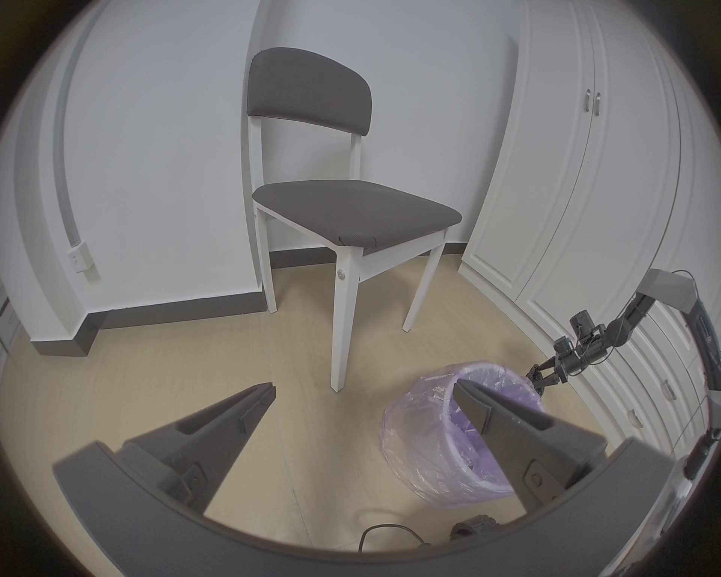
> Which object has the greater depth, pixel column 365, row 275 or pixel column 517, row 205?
pixel column 517, row 205
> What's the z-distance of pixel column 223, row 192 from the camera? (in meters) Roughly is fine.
0.40
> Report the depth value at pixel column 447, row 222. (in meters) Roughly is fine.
0.36
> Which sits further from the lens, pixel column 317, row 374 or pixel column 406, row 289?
pixel column 406, row 289
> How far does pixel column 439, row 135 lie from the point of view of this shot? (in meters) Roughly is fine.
0.76
